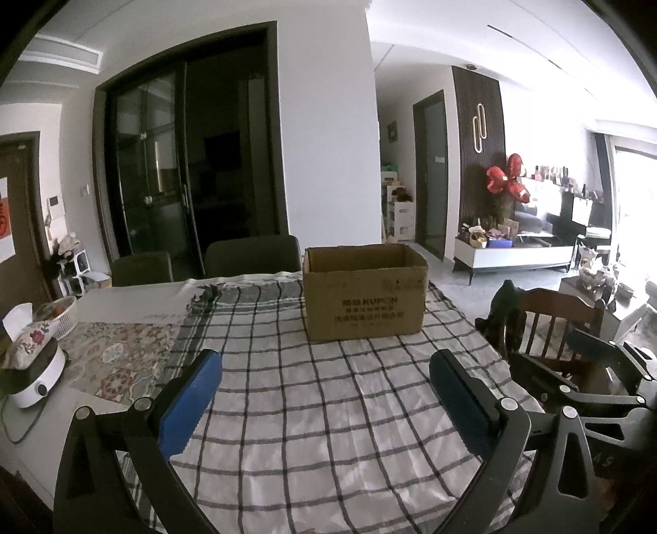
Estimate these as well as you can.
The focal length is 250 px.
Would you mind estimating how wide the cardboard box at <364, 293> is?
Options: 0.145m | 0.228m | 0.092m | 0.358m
0.228m

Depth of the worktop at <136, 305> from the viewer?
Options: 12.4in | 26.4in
26.4in

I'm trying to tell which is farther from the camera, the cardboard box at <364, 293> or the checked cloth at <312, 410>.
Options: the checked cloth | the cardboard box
the cardboard box

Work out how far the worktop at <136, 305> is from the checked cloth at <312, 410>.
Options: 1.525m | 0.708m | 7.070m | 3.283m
0.708m

